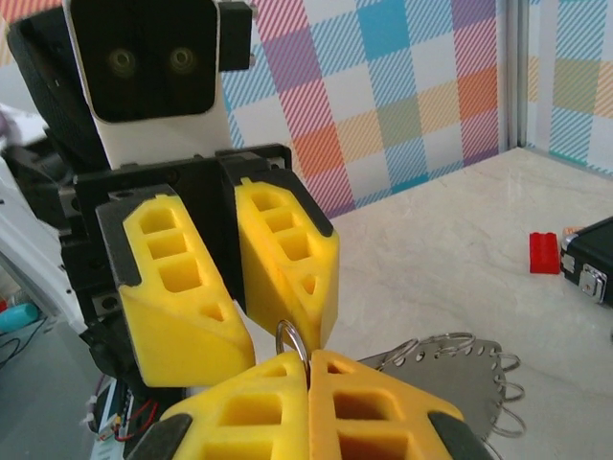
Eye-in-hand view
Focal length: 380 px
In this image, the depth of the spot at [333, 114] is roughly 71 cm.
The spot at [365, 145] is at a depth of 76 cm.
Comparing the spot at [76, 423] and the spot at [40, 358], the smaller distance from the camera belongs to the spot at [76, 423].
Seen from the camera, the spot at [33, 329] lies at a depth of 72 cm.
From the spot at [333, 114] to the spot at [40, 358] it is 68 cm.
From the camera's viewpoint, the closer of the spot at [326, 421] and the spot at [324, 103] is the spot at [326, 421].
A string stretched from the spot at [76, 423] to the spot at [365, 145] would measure 66 cm.
